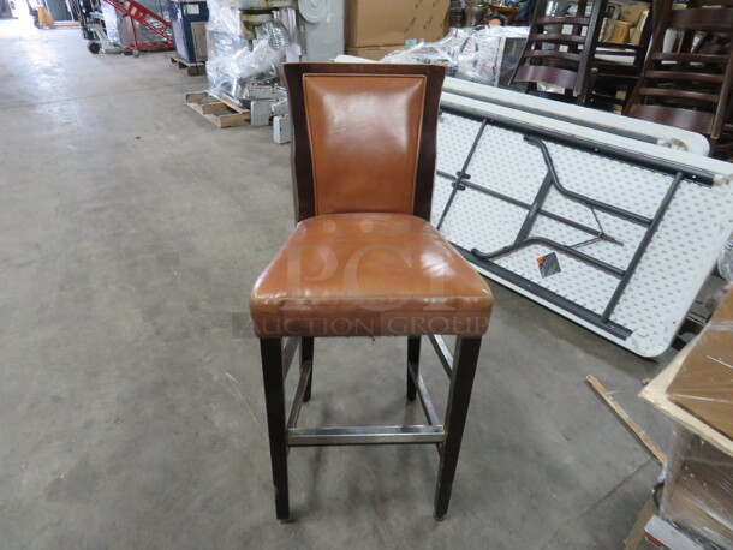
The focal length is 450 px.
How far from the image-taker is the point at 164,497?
3.58ft

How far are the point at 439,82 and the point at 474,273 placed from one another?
1.45ft

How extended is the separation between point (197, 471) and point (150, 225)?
1.54 metres

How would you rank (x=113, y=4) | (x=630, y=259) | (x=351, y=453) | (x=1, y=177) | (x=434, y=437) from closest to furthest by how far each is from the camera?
(x=434, y=437) → (x=351, y=453) → (x=630, y=259) → (x=1, y=177) → (x=113, y=4)

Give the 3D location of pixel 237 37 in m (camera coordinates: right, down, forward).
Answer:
(-1.11, -2.04, 3.82)

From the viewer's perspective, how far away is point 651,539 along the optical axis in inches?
33.9

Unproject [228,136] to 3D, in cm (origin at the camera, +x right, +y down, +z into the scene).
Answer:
(-113, -114, 365)

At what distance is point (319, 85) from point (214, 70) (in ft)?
12.5

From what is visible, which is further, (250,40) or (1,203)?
(250,40)

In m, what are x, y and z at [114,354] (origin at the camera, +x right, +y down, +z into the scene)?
(-0.85, 0.27, 1.51)

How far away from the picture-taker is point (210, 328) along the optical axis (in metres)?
1.64

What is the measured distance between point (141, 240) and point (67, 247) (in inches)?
12.5

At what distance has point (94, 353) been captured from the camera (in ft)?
4.96

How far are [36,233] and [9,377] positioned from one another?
1.06 m

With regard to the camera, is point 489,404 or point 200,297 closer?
point 489,404

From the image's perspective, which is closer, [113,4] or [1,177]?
[1,177]

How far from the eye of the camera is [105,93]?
15.2 ft

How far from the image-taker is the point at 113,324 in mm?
1640

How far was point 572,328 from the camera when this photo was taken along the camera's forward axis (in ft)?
5.59

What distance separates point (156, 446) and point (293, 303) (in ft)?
2.50

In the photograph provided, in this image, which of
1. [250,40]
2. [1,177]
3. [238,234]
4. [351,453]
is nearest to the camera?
[351,453]

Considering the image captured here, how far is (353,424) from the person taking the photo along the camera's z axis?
131 centimetres

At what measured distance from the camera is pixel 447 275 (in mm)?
813
